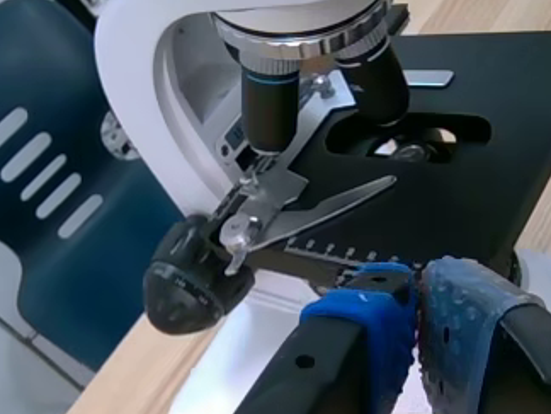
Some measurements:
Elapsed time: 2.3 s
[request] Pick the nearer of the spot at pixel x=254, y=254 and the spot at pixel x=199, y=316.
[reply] spot at pixel x=254, y=254
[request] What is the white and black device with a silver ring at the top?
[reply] It is a microscope.
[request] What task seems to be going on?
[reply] Working at a microscope stage
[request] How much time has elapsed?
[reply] The elapsed time is 2.3 s.
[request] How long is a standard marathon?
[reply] A standard marathon is about 42.2 kilometres long.
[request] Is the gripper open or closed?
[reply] Closed or nearly closed
